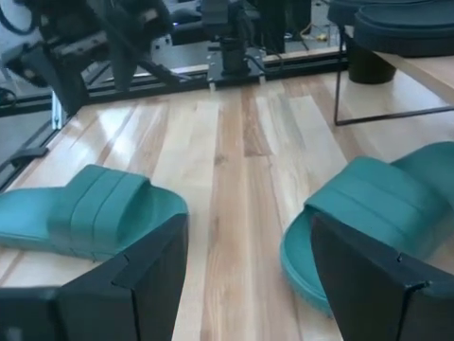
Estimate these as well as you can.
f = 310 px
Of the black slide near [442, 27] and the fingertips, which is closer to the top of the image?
the black slide near [442, 27]
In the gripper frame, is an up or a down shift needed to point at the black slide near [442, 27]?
up
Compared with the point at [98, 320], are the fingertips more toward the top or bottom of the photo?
top
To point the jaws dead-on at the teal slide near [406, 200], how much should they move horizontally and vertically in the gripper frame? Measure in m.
right 0.14 metres; down 0.05 metres
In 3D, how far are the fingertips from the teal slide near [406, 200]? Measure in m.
0.19 metres
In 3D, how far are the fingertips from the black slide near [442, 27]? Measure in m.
0.25 metres
